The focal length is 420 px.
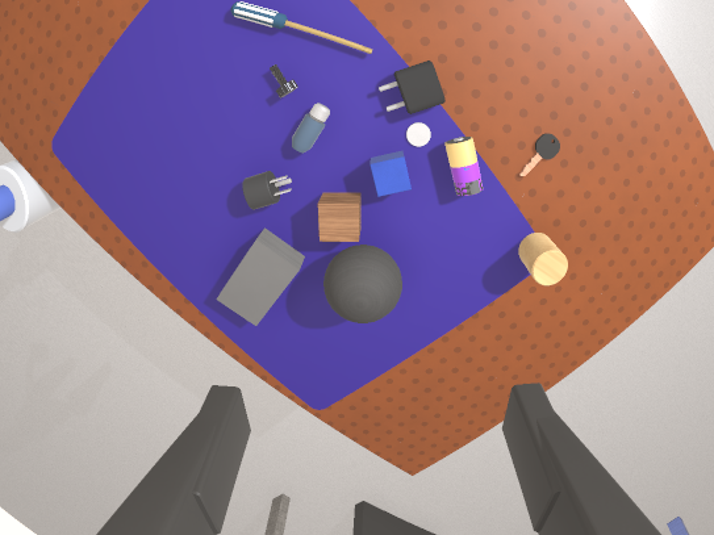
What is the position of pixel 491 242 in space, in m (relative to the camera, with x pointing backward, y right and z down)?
(-0.413, 0.136, -0.025)

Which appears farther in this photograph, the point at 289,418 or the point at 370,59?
the point at 289,418

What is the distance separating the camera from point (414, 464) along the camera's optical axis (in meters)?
0.572

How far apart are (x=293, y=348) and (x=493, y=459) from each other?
52.82 inches

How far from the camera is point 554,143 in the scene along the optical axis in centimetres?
36.1

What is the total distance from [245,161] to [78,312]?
4.285ft

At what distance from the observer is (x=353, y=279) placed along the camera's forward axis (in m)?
0.365

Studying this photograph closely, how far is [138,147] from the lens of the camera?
0.390 m

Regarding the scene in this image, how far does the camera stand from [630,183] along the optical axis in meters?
0.373

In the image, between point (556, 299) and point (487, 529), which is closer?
point (556, 299)

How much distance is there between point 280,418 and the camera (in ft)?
4.689

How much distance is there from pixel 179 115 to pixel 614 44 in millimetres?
434

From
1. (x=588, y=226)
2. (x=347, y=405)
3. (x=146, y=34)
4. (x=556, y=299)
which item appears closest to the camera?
(x=146, y=34)

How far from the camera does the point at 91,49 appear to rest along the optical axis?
343 mm

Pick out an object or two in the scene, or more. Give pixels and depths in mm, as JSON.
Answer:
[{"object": "ball", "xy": [363, 284], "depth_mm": 363}, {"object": "coin", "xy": [418, 134], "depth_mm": 369}, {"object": "cube", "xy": [389, 174], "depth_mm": 359}, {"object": "plug", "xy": [310, 128], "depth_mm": 355}, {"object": "battery", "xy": [464, 166], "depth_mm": 356}, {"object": "charger", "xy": [417, 87], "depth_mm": 332}]

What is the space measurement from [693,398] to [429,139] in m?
1.808

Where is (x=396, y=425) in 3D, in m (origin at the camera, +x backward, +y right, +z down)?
(-0.535, 0.051, 0.211)

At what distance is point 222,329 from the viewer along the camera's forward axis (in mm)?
481
